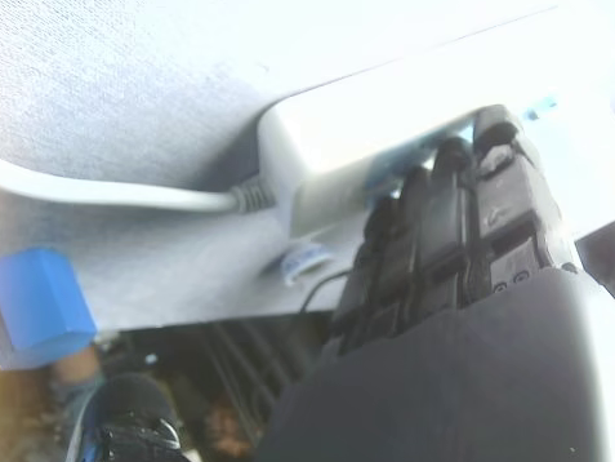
The z-distance from the camera to point 45,260 is 180 mm.
The straight-line distance between point 102,134 and point 30,360 is 99 mm.
Comparing how far point 108,49 and point 102,134 are from the camera, the nearer is point 108,49.
Point 165,244 is at a depth of 237 mm.
Measured from the camera, point 26,152 is 133 mm away.
Point 30,360 sits 175 mm from the camera.
The z-distance from the camera to point 105,289 is 249 mm.
